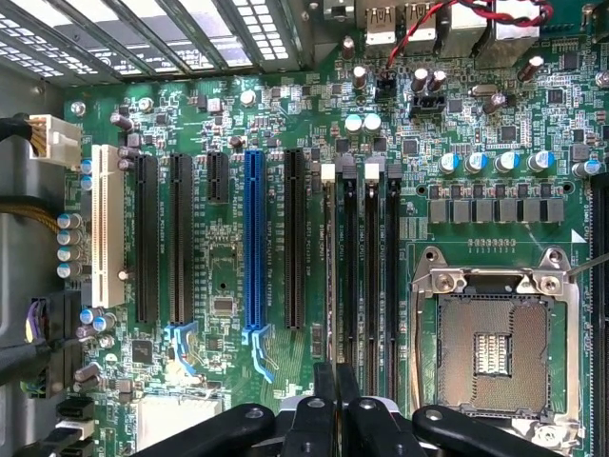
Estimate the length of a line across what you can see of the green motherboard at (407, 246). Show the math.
True span ≈ 23.7 cm
Edges: (125, 247), (590, 246)
Apparent span = √((590 − 125)² + (247 − 246)²) = 465 px
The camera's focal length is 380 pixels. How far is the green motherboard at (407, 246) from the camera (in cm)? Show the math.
Distance from the camera = focal length × true span / apparent span = 380 × 23.7 / 465 = 19.4 cm
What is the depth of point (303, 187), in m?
0.191
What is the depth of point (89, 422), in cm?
20.9
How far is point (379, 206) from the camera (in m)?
0.187
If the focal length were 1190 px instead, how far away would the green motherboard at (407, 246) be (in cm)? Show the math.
Distance from the camera = focal length × true span / apparent span = 1190 × 23.7 / 465 = 60.7 cm
